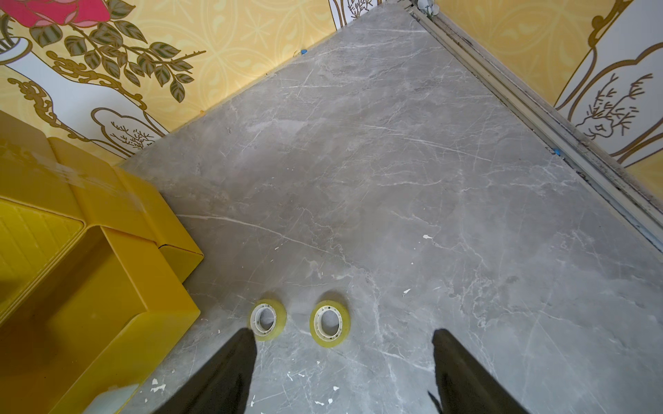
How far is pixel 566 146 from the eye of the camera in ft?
1.020

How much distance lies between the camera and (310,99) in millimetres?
429

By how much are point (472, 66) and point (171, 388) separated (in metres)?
0.623

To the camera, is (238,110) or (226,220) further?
(238,110)

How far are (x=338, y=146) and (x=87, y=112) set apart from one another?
493 mm

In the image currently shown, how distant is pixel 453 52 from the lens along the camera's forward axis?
0.389m

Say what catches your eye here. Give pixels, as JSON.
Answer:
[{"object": "drawer", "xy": [107, 286]}]

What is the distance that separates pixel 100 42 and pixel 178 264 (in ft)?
1.217

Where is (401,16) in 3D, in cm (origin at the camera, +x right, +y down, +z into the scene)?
(12.0, -34.3, 44.5)

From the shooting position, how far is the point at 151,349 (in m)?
0.223

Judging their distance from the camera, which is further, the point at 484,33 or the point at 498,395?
the point at 484,33

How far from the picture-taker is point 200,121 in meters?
0.487

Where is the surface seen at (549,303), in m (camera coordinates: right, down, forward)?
(0.219, 0.092, 0.242)

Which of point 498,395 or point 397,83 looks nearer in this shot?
point 498,395

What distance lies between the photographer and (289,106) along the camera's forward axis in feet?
1.434

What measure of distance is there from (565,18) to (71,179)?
0.610 m

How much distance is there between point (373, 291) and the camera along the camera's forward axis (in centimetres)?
28.8

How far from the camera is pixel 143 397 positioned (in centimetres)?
31.4
